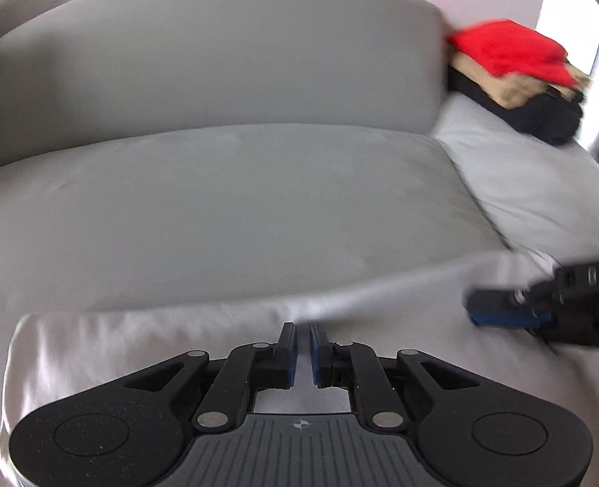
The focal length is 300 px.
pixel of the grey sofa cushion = (239, 203)
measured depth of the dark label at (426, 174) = no dark label in this image
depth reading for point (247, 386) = 7.3cm
